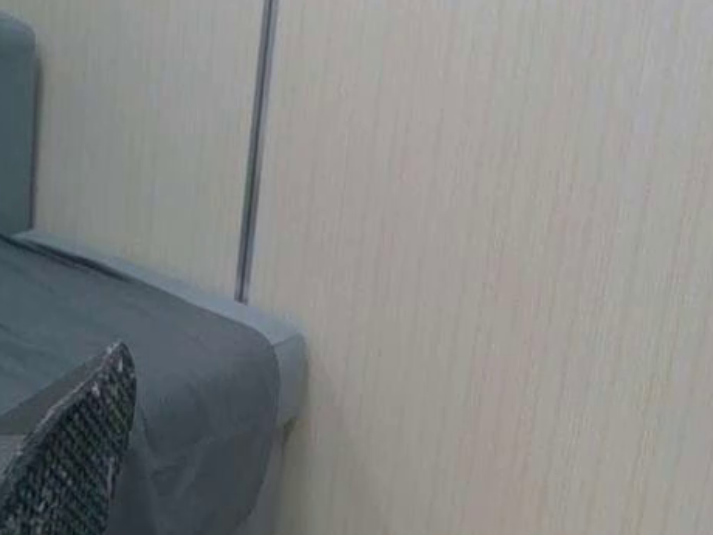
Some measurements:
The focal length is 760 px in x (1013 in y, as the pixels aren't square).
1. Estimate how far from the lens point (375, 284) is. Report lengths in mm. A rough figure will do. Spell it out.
One thousand one hundred twenty-seven millimetres.
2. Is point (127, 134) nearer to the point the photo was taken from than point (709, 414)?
No.
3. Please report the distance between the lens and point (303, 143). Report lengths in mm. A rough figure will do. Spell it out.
One thousand one hundred fifty-nine millimetres.
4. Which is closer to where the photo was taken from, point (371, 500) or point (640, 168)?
Point (640, 168).
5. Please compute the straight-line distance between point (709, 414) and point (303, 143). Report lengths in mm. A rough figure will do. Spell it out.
Six hundred forty millimetres.
